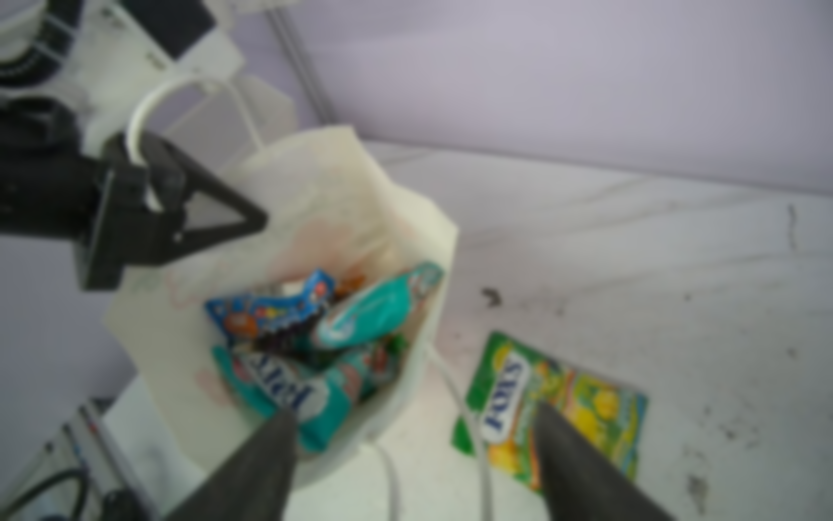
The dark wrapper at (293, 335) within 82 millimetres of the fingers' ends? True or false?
false

